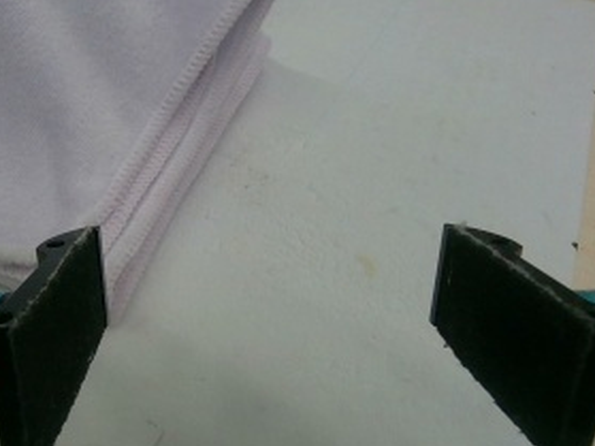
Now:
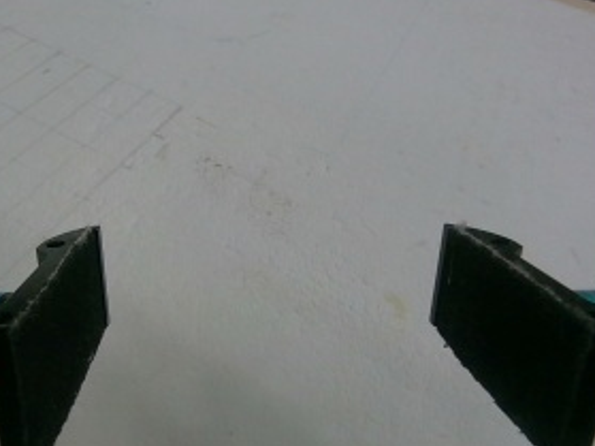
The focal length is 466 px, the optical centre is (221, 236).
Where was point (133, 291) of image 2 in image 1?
[115, 257]
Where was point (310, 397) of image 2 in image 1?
[279, 348]
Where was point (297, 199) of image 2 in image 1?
[274, 173]
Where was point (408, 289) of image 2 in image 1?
[379, 251]
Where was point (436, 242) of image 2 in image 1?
[408, 208]
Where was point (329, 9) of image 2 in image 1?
[312, 3]
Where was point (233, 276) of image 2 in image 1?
[210, 242]
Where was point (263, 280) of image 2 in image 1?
[238, 246]
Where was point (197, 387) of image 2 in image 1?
[172, 340]
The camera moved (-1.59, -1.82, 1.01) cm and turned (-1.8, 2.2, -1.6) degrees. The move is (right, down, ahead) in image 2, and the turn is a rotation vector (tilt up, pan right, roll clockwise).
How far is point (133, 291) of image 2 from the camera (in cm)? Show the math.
Match in image 1: (115, 257)
Lens distortion: small
Corrected for the turn = (115, 257) rotated by (1.8, -2.2, 1.6) degrees = (96, 239)
Disparity in y = 239 - 291 = -52 px
Pixels from centre = 239 - 236 = 3 px
Depth = (focal length · move down - pixels from centre · move ahead) / disparity = (466 · (-1.82) - 3 · 1.01) / (-52) = (-848.12 - 3.03) / (-52) = -851.15 / (-52) = 16.4 cm
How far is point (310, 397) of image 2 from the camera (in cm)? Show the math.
Match in image 1: (279, 348)
Lens distortion: small
Corrected for the turn = (279, 348) rotated by (1.8, -2.2, 1.6) degrees = (258, 334)
Disparity in y = 334 - 397 = -63 px
Pixels from centre = 334 - 236 = 98 px
Depth = (focal length · move down - pixels from centre · move ahead) / disparity = (466 · (-1.82) - 98 · 1.01) / (-63) = (-848.12 - 98.98) / (-63) = -947.1 / (-63) = 15.0 cm
